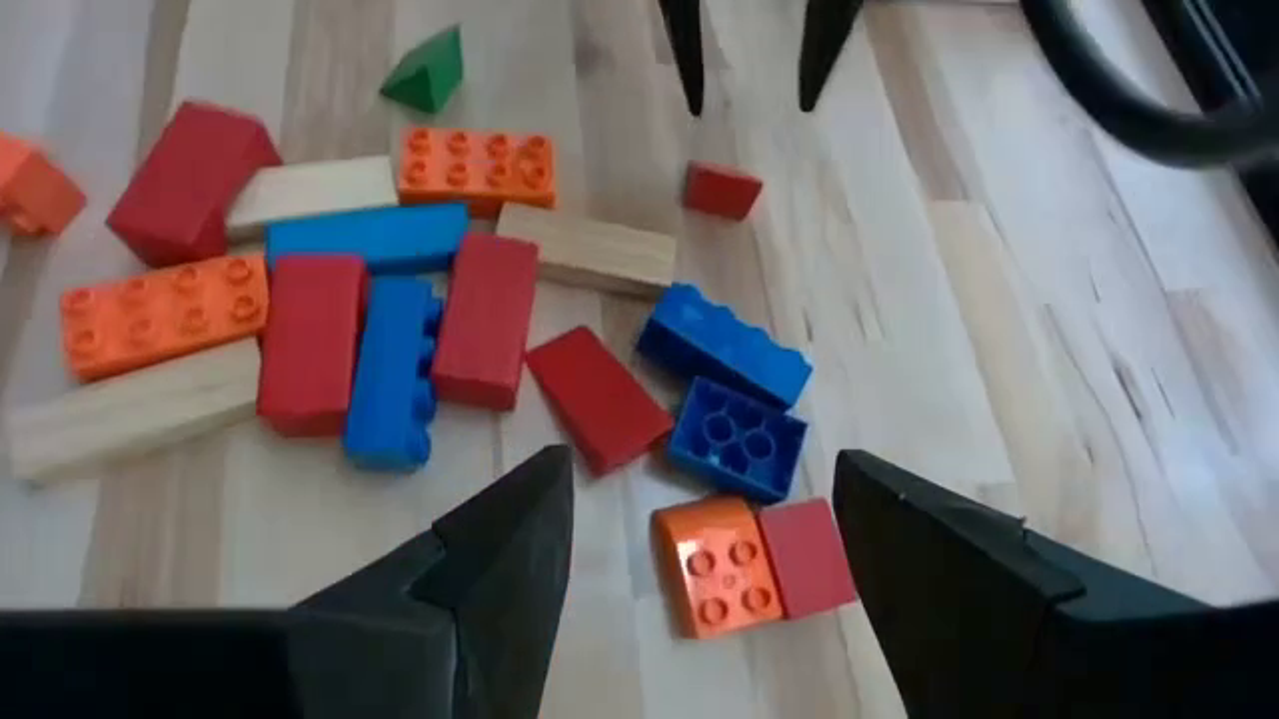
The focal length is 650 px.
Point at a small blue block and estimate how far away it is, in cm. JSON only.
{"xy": [694, 338], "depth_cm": 24.5}
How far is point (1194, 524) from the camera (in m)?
0.292
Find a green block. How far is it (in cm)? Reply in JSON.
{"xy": [424, 80], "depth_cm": 28.4}
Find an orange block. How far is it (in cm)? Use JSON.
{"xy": [184, 308], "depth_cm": 22.3}
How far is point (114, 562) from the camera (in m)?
0.209
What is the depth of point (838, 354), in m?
0.292
